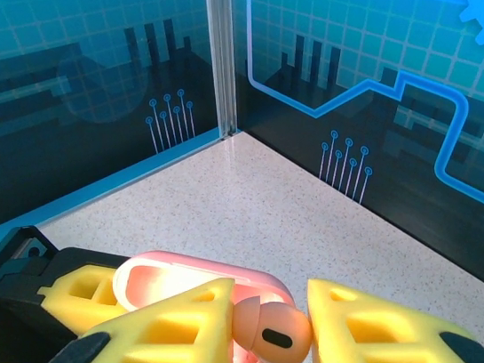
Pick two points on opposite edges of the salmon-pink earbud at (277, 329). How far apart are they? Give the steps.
Physical size ≈ 1.8 cm
Edge pixels: (239, 344), (308, 319)
Size in the image = sqrt((308 - 239)^2 + (344 - 319)^2) = 73 px
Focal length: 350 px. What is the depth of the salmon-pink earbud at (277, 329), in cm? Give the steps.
Distance from the camera = focal length * physical size / size in the image = 350 * 1.8 / 73 = 8.6 cm
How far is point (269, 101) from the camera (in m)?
0.82
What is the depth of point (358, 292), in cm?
8.1
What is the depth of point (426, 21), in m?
0.48
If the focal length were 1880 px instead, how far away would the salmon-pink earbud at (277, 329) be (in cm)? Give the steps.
Distance from the camera = focal length * physical size / size in the image = 1880 * 1.8 / 73 = 46.4 cm
